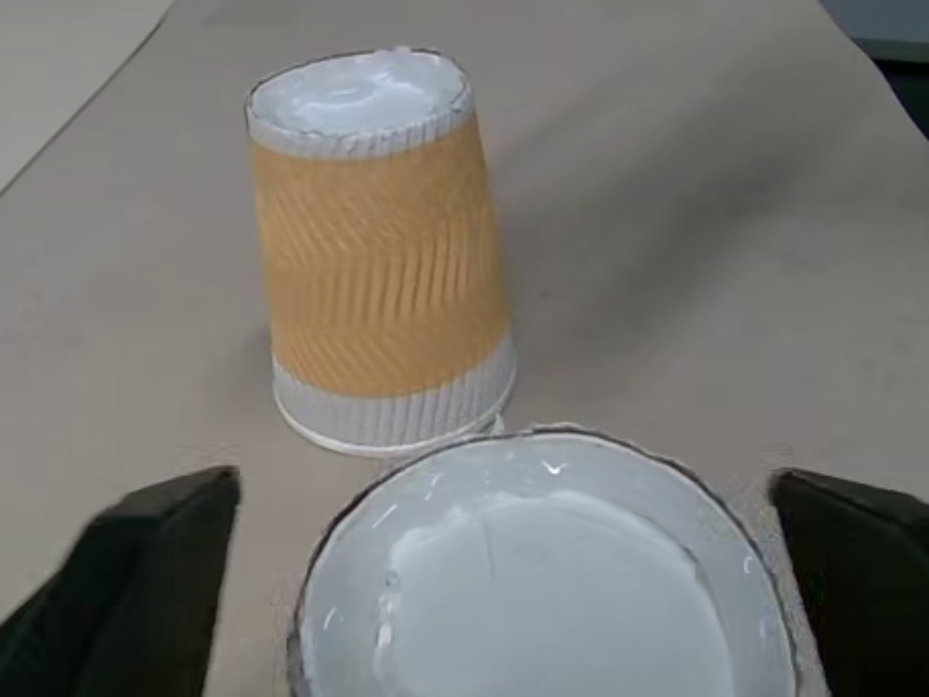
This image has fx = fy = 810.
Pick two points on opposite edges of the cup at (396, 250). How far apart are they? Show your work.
True size ≈ 5.8 cm
Opposite edges: (264, 268), (496, 238)
Size in pixels = √((496 − 264)² + (268 − 238)²) = 234 px
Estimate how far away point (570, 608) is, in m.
0.084
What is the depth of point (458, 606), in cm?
8.5
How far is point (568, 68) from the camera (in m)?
0.404
